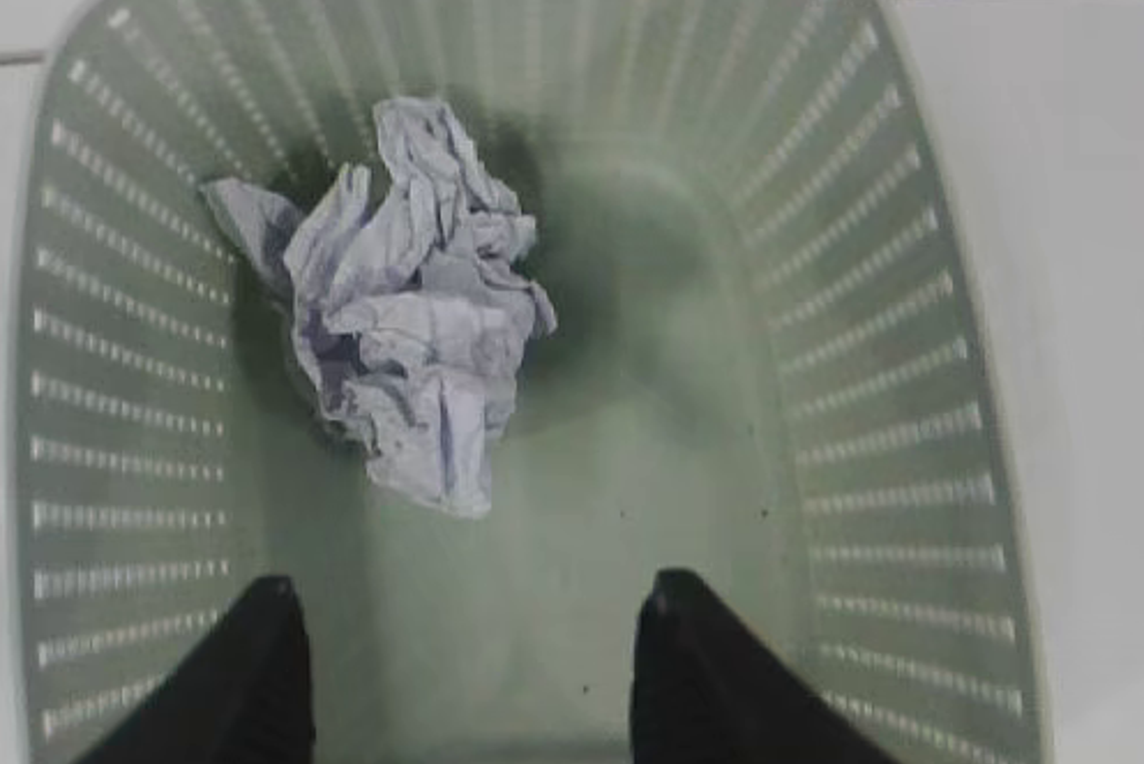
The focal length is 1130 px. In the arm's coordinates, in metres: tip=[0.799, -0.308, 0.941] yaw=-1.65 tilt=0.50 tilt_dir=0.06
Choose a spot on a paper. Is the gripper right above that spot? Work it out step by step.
Paper: at (407, 333)
Going straight down, the gripper lands at: (501, 522)
Gap right in the image ~ -0.016 m
Gap up in the image ~ 0.039 m
Image right, in the arm's axes = (cos(yaw), sin(yaw)) = (cos(-1.65), sin(-1.65)) = (-0.079, -0.997)
Image up, in the arm's axes = (-sin(yaw), cos(yaw)) = (0.997, -0.079)
Move = gap right * image right + gap up * image up = -0.016 * (-0.079, -0.997) + 0.039 * (0.997, -0.079) = (0.040, 0.013) m
New position = tip + move = (0.799, -0.308) + (0.040, 0.013) = (0.839, -0.295) m
Length of the move = sqrt(0.040**2 + 0.013**2) = 0.042 m
Lined up (within 0.02 m)? 0.042 >= 0.02, so no
